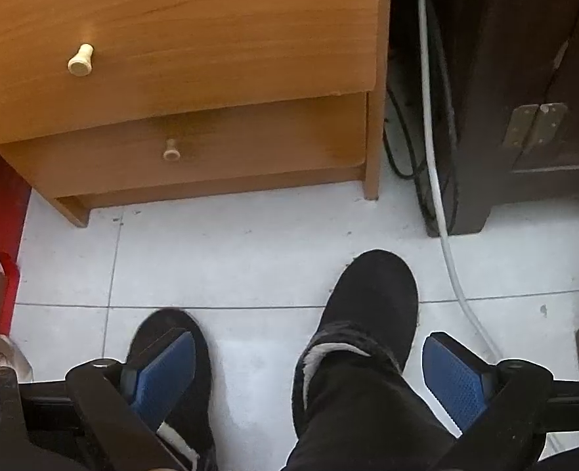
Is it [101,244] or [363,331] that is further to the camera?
[101,244]

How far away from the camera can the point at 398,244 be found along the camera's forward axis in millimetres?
563

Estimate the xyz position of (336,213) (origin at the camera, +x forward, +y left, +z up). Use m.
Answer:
(0.589, -0.056, 0.027)

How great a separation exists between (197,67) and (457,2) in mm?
184

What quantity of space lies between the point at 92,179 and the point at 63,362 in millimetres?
239

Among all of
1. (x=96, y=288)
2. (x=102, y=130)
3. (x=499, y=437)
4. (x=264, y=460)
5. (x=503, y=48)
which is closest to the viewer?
(x=499, y=437)

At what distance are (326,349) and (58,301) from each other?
37.7 cm

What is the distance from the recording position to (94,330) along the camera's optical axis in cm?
56.7

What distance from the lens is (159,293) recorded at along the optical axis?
1.887ft

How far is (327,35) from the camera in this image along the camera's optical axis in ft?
0.90

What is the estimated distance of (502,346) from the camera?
497 millimetres

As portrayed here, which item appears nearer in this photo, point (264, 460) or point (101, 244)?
point (264, 460)

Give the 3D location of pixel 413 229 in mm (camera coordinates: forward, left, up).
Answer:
(568, -146, 7)

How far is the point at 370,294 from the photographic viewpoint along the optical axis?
489mm

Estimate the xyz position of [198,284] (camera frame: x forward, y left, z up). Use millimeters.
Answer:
(574, 108, -58)

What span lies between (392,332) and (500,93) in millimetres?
251

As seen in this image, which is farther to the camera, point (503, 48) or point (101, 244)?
point (101, 244)

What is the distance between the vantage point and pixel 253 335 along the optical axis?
0.54m

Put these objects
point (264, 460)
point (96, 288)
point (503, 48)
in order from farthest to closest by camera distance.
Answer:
point (96, 288) → point (264, 460) → point (503, 48)

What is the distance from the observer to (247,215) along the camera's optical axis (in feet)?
1.97

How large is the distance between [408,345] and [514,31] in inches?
12.97

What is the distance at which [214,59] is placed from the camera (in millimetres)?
290

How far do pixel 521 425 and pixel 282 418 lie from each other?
474mm
